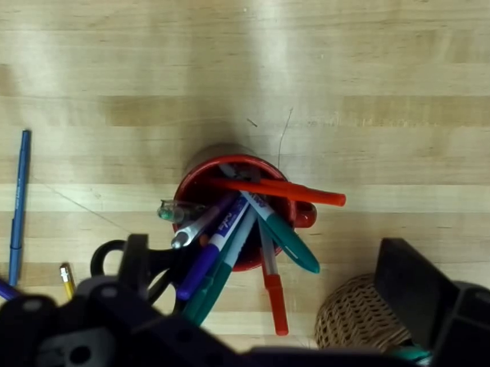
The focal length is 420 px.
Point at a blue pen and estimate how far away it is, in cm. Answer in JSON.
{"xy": [18, 220], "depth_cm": 38.9}
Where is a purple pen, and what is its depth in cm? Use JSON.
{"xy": [208, 254], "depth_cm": 27.6}
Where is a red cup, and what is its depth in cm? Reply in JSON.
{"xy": [297, 212], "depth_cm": 31.3}
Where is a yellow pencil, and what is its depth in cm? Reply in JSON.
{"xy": [66, 266], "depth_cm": 40.8}
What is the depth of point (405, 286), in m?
0.140
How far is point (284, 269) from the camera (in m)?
0.407
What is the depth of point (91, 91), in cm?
35.9
